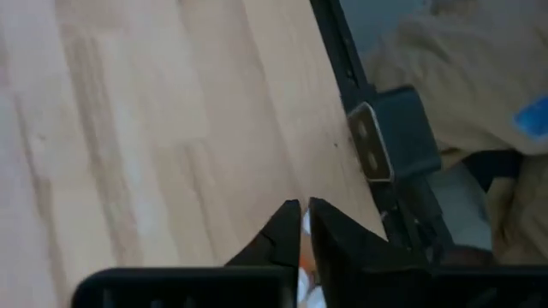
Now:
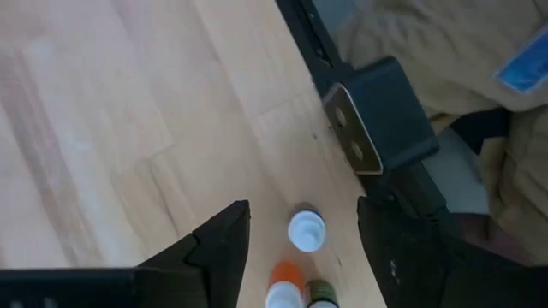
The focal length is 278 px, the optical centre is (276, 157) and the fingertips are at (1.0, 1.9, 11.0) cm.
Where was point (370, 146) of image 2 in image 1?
[384, 158]
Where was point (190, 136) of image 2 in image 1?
[225, 129]
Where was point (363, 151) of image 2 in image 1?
[377, 161]
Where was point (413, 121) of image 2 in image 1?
[423, 142]
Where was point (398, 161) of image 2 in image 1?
[407, 171]
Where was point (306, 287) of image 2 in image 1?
[312, 276]
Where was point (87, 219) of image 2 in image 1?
[128, 189]
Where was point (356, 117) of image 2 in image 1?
[376, 132]
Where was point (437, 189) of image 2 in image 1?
[436, 202]
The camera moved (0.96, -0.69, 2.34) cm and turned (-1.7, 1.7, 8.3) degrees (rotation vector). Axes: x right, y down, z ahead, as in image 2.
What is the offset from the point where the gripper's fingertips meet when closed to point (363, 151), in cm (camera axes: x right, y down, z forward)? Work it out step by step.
Match in image 1: (377, 161)
Lens distortion: small
With the camera's turn undone = (377, 161) rotated by (1.7, -1.7, -8.3) degrees = (367, 139)
Shift in y = 139 - 151 = -12 px
Pixels from centre = 139 - 157 = -18 px
Depth = (focal length · move down - pixels from centre · move ahead) / shift = (278 · (-0.69) - (-18) · 2.34) / (-12) = (-191.82 - (-42.12)) / (-12) = -149.7 / (-12) = 12.5 cm
Right of the camera = (x - centre x) · depth / focal length = (363 - 276) · 12.5 / 278 = 3.9 cm
Down from the camera = (y - centre y) · depth / focal length = (151 - 157) · 12.5 / 278 = -0.3 cm
From the fingertips = (right, down, depth) - fingertips = (3.9, -0.3, 12.5) - (1.0, 1.9, 11.0) = (2.9, -2.2, 1.5) cm
Between the fingers? no
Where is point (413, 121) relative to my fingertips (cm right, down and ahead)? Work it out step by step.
Match in image 1: (423, 142)
Lens distortion: small
With the camera's turn undone = (423, 142) rotated by (1.7, -1.7, -8.3) degrees = (409, 114)
Shift in y = 114 - 121 = -7 px, too small to triangulate
Depth by eye ≈ 10.8 cm
Right of the camera = (x - centre x) · depth / focal length = (413 - 276) · 10.8 / 278 = 5.3 cm
Down from the camera = (y - centre y) · depth / focal length = (121 - 157) · 10.8 / 278 = -1.4 cm
From the fingertips = (right, down, depth) - fingertips = (5.3, -1.4, 10.8) - (1.0, 1.9, 11.0) = (4.3, -3.3, -0.2) cm
Between the fingers? no
